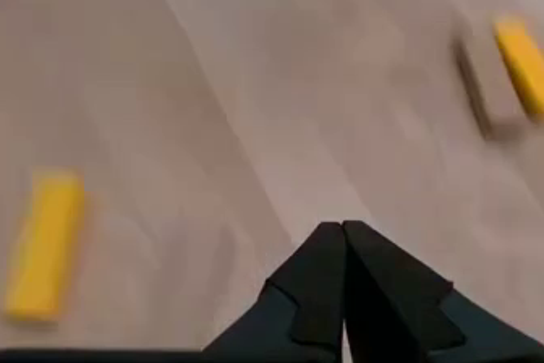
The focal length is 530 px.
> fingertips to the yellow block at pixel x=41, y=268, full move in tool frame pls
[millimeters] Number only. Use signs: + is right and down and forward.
-134, 88, 121
